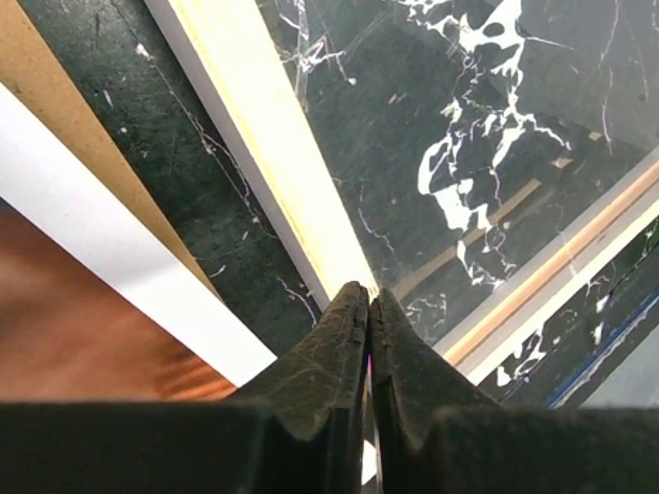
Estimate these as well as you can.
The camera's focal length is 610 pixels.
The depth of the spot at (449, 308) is 10.6 inches.
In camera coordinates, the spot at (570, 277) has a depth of 11.1 inches.
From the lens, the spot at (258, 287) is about 7.6 inches away.
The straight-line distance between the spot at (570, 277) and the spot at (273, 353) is 6.0 inches.
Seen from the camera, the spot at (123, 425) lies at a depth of 1.3 inches.
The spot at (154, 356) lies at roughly 6.9 inches from the camera.
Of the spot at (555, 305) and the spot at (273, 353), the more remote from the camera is the spot at (555, 305).
